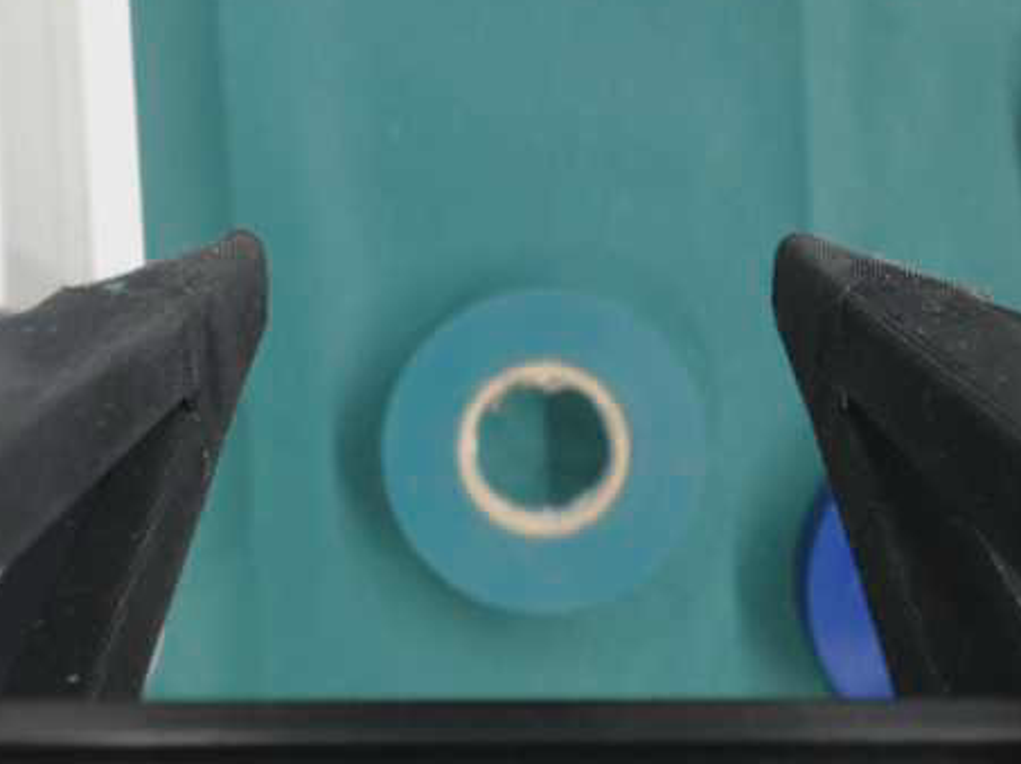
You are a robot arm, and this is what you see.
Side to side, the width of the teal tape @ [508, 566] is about 70 mm.
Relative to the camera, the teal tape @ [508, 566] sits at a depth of 310 mm.
